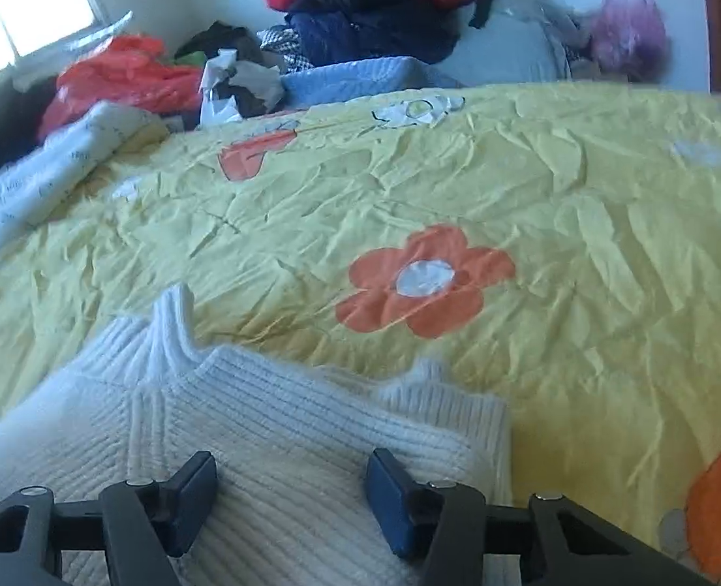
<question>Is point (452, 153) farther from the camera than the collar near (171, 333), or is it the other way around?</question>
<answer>point (452, 153)</answer>
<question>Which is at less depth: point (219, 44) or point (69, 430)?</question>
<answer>point (69, 430)</answer>
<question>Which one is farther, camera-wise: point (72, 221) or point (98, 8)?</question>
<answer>point (98, 8)</answer>
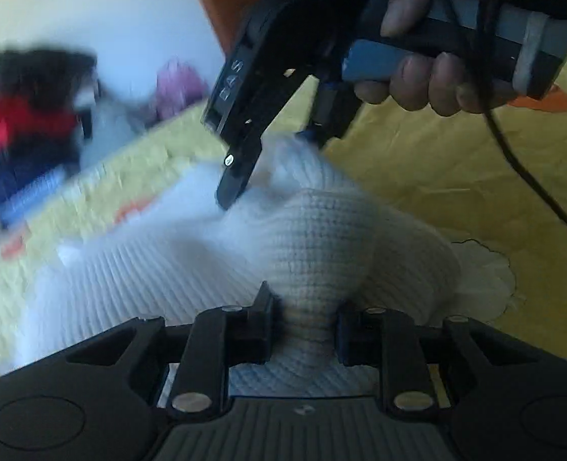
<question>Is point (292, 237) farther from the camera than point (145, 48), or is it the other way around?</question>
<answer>point (145, 48)</answer>
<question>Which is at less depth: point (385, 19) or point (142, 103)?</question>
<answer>point (385, 19)</answer>
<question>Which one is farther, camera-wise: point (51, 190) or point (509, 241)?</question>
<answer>point (51, 190)</answer>
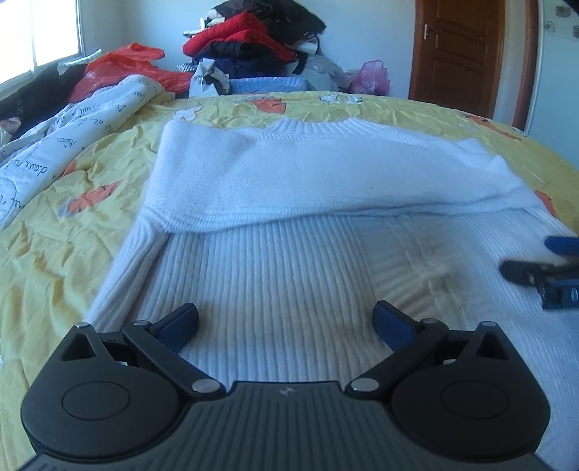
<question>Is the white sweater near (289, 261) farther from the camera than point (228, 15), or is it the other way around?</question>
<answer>point (228, 15)</answer>
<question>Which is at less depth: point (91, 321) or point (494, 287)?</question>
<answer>point (91, 321)</answer>
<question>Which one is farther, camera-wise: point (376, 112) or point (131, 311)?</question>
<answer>point (376, 112)</answer>
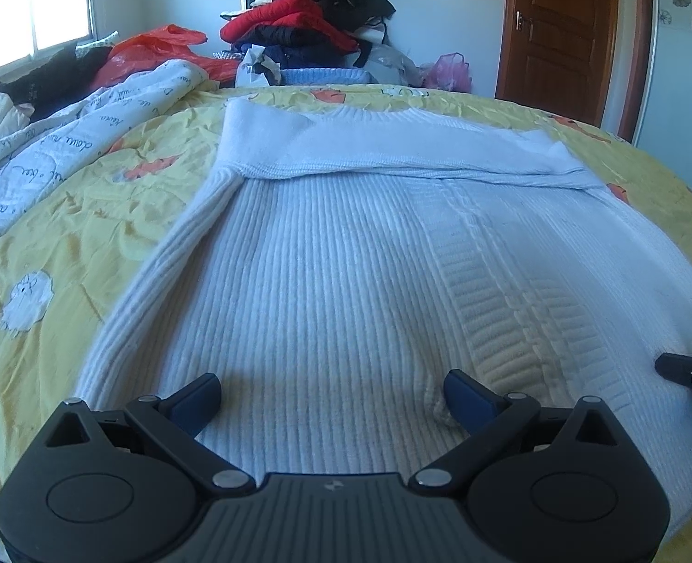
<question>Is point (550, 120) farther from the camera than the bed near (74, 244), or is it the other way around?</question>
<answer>point (550, 120)</answer>
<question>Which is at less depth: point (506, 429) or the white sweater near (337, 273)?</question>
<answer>point (506, 429)</answer>
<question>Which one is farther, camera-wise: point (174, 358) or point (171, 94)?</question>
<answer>point (171, 94)</answer>
